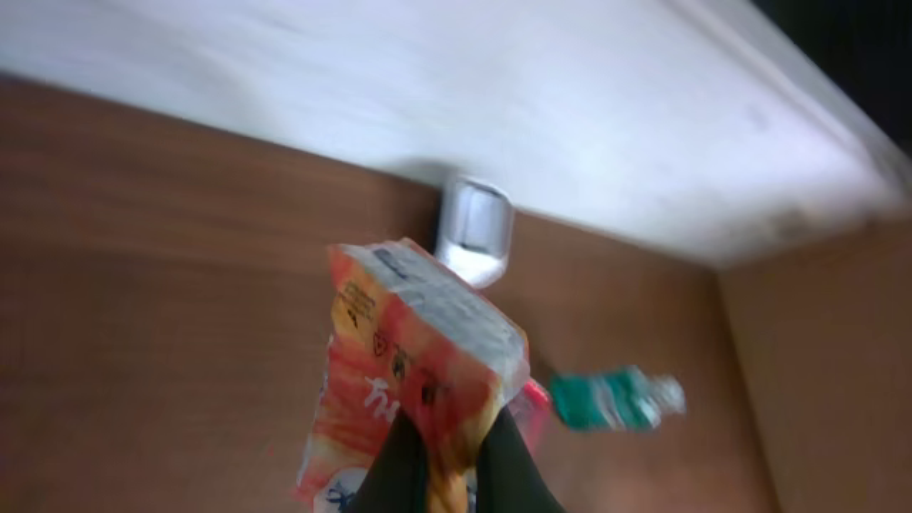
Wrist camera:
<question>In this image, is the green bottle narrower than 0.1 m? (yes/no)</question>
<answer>Yes.</answer>
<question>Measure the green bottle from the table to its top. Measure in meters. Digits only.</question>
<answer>0.173</answer>
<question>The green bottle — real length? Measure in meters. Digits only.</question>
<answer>0.180</answer>
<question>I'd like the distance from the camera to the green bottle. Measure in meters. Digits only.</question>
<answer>0.587</answer>
